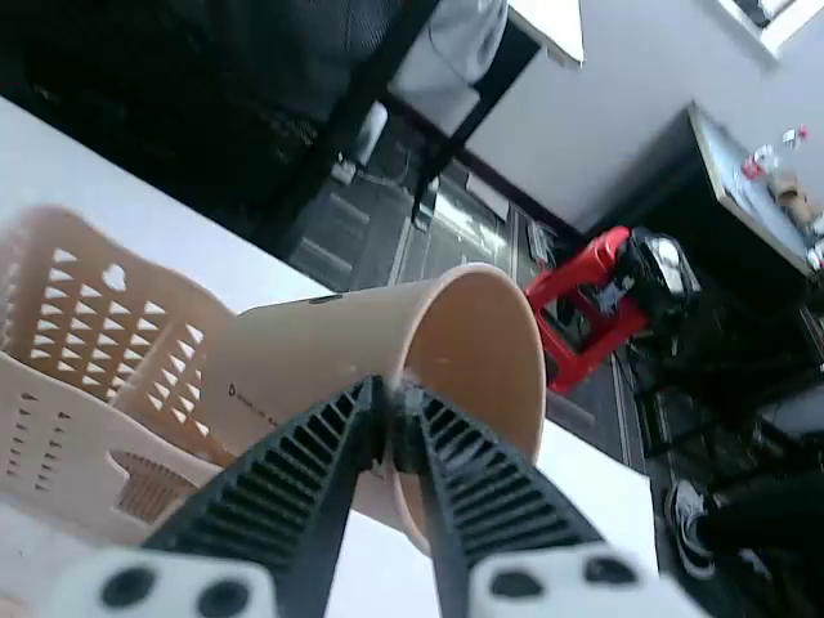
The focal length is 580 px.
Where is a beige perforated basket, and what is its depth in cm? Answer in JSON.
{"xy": [107, 331], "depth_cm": 35.2}
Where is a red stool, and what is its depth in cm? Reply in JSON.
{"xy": [590, 267], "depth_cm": 185.5}
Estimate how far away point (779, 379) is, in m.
2.162
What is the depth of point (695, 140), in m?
2.082
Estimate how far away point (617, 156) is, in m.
2.364
